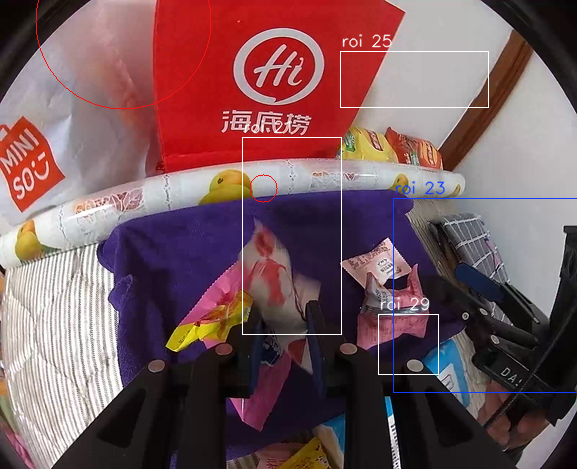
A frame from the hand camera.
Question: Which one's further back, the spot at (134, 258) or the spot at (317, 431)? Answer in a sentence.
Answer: The spot at (134, 258) is more distant.

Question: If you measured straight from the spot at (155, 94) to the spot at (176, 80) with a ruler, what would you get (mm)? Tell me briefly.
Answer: About 23 millimeters.

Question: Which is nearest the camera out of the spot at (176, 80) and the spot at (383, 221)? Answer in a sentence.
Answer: That would be the spot at (176, 80).

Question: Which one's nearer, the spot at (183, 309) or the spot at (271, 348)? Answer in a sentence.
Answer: The nearer one is the spot at (271, 348).

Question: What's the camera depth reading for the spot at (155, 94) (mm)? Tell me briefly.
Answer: Roughly 133 millimeters from the viewpoint.

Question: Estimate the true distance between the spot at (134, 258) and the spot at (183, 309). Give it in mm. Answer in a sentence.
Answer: It's about 62 millimeters.

